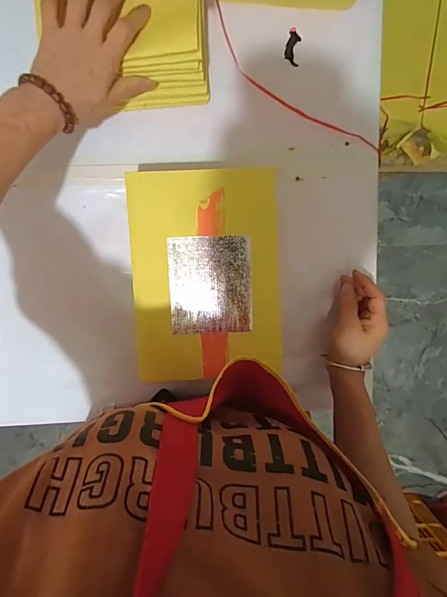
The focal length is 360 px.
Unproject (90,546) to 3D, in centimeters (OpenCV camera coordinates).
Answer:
(-6.2, 11.4, 17.1)

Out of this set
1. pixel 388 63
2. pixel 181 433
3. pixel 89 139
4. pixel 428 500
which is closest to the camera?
pixel 181 433

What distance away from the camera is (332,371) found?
447 mm

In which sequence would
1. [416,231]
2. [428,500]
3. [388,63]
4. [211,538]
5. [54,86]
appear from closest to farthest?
1. [211,538]
2. [54,86]
3. [388,63]
4. [416,231]
5. [428,500]

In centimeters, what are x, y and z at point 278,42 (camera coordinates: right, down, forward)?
(6.5, -30.4, 40.7)

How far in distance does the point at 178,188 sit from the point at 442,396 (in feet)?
5.262

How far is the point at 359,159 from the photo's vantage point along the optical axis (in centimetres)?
44.1

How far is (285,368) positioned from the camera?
47.8cm

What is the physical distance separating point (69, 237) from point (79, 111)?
0.156 meters

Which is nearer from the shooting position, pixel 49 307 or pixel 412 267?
pixel 49 307

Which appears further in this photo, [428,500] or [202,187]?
[428,500]

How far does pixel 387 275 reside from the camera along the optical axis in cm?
144.2

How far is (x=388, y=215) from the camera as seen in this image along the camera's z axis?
1.377 meters

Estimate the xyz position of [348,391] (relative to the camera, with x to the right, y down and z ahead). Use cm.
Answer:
(14.3, 10.6, 42.9)

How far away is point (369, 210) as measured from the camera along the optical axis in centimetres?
45.3

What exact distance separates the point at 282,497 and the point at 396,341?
144.0 cm

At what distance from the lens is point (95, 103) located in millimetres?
332

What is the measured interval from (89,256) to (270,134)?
27.1 centimetres

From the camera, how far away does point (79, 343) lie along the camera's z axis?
1.495 feet

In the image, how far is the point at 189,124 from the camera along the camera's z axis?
1.367ft

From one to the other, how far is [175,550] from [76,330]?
328 mm

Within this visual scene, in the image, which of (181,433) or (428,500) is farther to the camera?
(428,500)

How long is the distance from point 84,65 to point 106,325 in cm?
29.5
